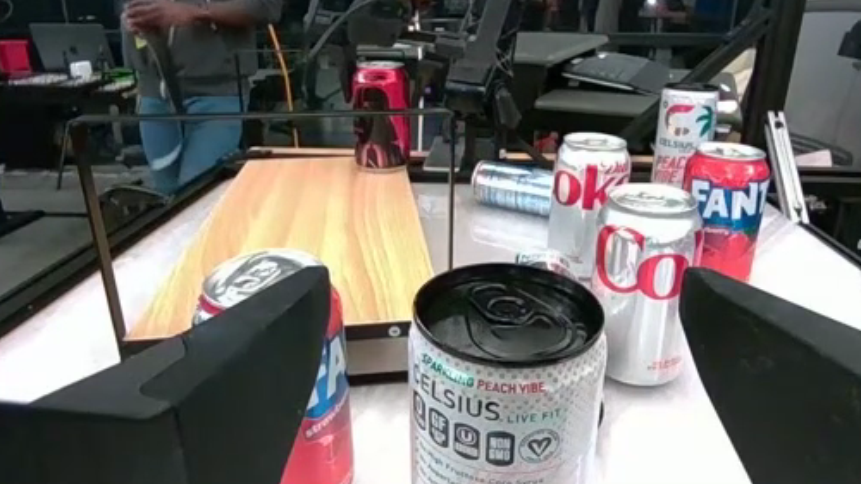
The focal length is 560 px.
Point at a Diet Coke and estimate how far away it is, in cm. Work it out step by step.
Pixel: (650, 228)
Opposite edges: (630, 382), (656, 184)
Apparent span = sqrt((656 - 630)**2 + (382 - 184)**2) = 200 px
True span ~ 12.6 cm
Distance from the camera = focal length * true span / apparent span = 560 * 12.6 / 200 = 35.3 cm
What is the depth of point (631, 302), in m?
0.334
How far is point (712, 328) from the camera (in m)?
0.095
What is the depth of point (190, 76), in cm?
170.5
